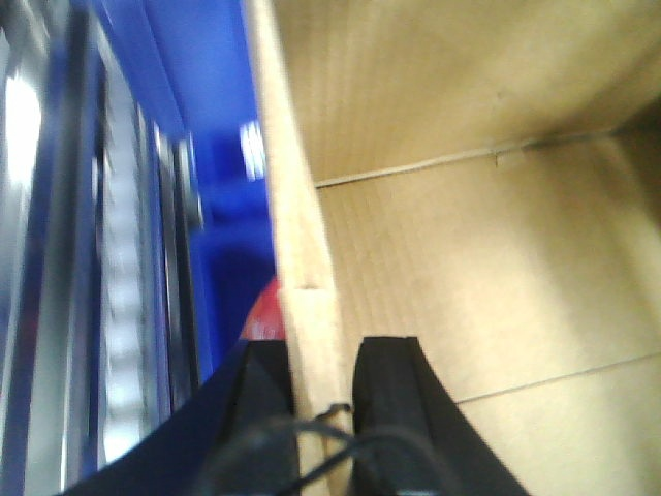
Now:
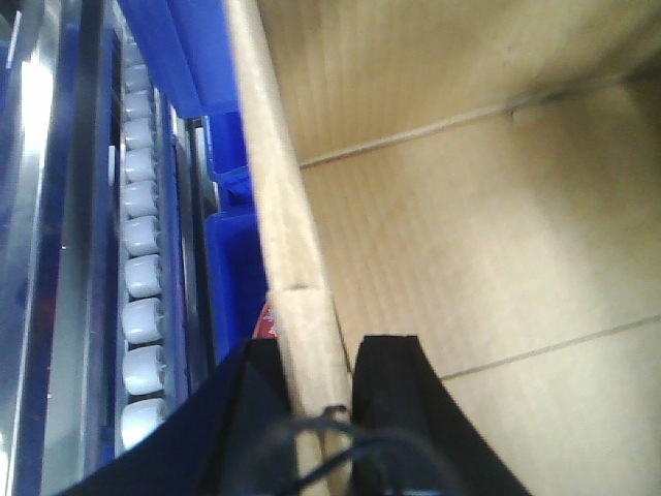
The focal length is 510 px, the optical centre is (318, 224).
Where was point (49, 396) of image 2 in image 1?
[29, 415]
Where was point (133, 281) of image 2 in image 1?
[116, 296]
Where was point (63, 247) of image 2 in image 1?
[45, 263]
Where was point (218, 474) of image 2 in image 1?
on the gripper
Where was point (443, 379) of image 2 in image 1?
hidden
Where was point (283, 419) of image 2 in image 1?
on the gripper
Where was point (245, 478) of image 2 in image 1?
on the gripper
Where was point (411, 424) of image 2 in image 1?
on the gripper
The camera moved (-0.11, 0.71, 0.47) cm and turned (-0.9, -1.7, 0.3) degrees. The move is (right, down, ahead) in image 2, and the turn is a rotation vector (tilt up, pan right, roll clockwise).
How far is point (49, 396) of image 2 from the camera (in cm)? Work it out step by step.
In image 1: (29, 415)
Lens distortion: small
With the camera's turn undone = (29, 415) rotated by (0.9, 1.7, -0.3) degrees = (51, 404)
Disparity in y = 404 - 396 = 8 px, too small to triangulate
Depth ≈ 36.0 cm
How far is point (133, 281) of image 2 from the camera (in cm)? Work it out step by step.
In image 1: (116, 296)
Lens distortion: small
With the camera's turn undone = (116, 296) rotated by (0.9, 1.7, -0.3) degrees = (134, 288)
Disparity in y = 288 - 281 = 7 px, too small to triangulate
Depth ≈ 42.6 cm
